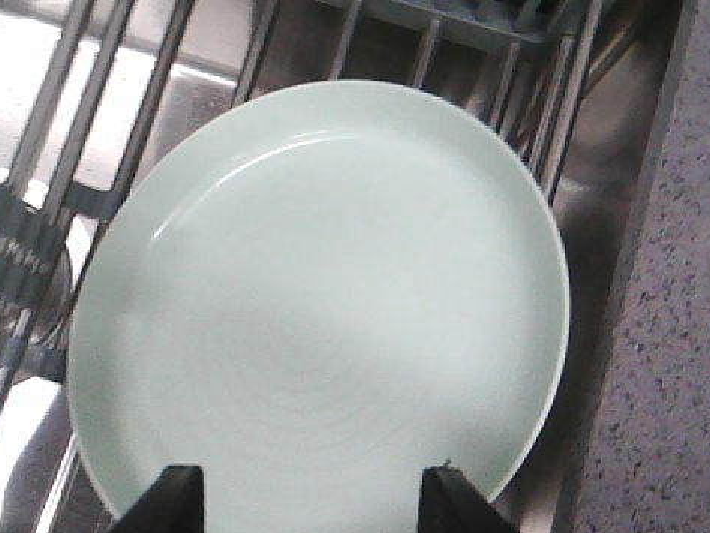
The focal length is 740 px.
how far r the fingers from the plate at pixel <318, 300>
6.1 in
